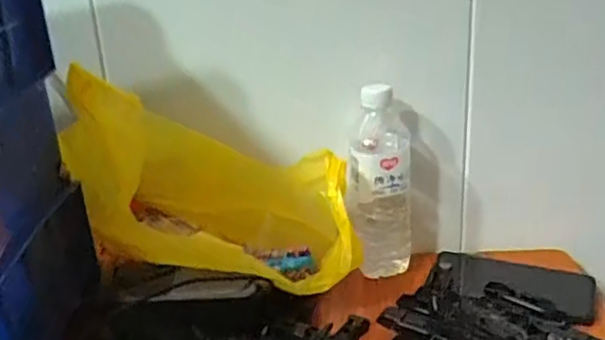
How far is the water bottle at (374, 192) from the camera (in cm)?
66.2
